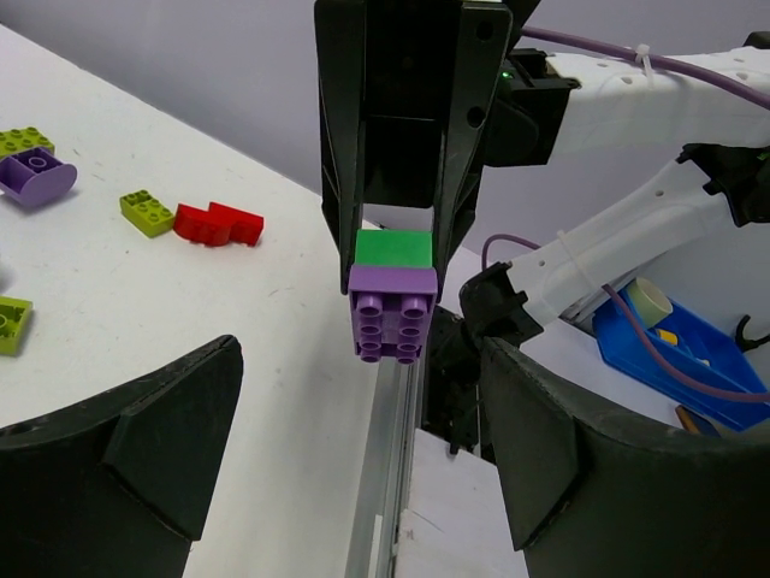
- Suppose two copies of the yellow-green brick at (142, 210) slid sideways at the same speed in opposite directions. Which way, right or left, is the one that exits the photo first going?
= left
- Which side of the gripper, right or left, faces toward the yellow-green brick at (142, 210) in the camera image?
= left
